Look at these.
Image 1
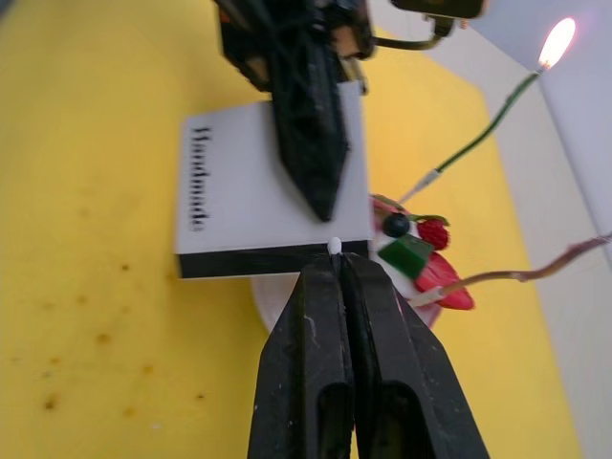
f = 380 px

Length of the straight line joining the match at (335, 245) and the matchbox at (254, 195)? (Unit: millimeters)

Looks like 60 millimetres.

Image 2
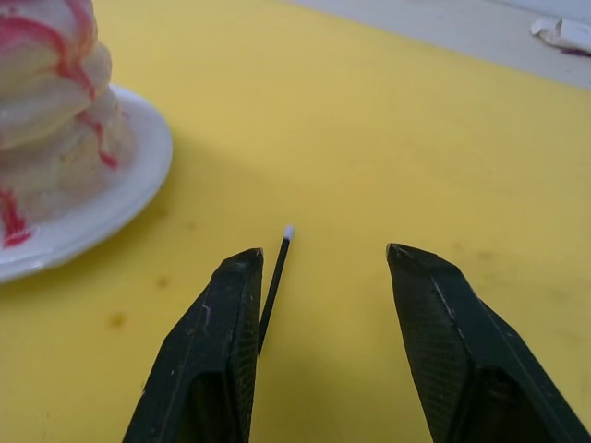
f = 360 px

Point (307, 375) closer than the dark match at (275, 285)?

yes

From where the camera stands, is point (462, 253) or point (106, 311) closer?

That's point (106, 311).

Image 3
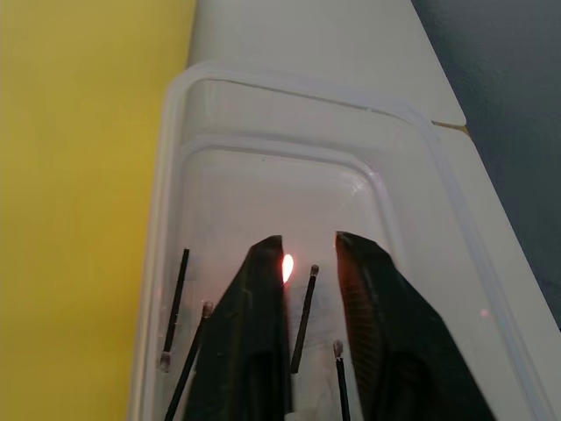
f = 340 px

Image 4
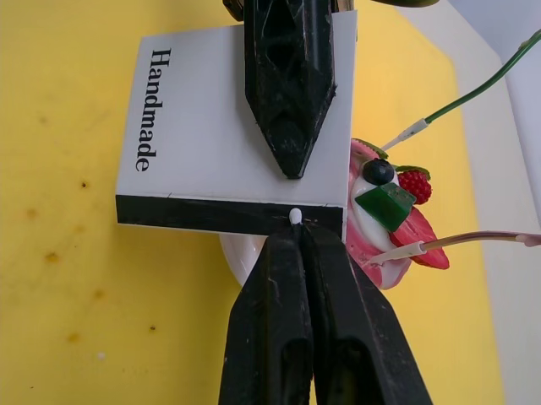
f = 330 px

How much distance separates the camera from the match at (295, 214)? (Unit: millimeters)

Looks like 112 millimetres.

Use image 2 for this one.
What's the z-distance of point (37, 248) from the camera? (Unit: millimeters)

About 123 millimetres.

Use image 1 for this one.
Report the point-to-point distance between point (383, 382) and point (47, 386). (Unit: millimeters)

Somewhere around 172 millimetres.

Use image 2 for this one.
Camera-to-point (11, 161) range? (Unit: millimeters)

It's roughly 112 millimetres from the lens.

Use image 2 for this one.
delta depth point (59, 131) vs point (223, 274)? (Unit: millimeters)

Around 40 millimetres deeper.

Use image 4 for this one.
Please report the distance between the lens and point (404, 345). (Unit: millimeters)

I'd estimate 61 millimetres.

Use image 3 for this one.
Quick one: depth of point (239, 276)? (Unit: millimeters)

I'd estimate 74 millimetres.

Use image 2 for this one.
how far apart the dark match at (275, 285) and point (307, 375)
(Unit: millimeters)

38 millimetres or so.

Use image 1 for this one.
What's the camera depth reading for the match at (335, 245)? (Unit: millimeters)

I'd say 116 millimetres.

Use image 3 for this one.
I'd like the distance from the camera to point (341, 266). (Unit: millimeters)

Around 95 millimetres.

